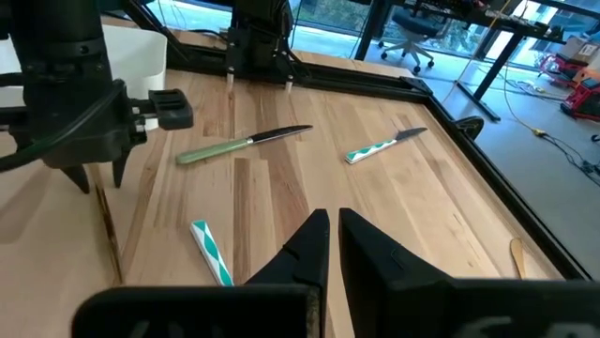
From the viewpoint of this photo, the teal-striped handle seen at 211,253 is 11.2 inches away.
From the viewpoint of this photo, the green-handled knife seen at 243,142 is 16.5 inches away.
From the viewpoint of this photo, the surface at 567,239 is 73.1 inches away.
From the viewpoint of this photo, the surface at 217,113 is 18.4 inches away.
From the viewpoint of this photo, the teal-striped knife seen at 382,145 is 19.5 inches away.
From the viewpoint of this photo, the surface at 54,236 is 10.6 inches away.
